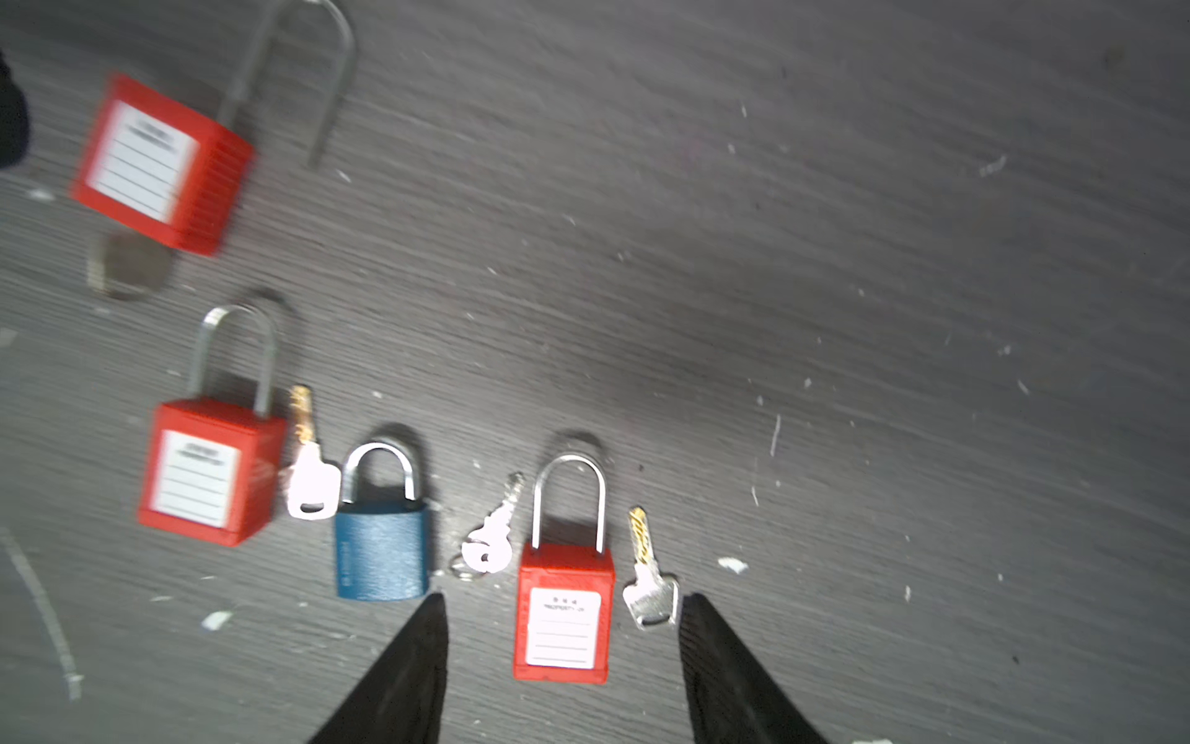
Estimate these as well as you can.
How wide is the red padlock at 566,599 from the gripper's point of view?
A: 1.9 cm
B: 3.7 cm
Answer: B
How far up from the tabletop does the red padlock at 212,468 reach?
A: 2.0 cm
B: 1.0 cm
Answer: A
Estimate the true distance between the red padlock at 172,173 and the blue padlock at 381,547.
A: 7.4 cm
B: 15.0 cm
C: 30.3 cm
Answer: B
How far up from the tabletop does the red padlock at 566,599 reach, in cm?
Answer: 2.1 cm
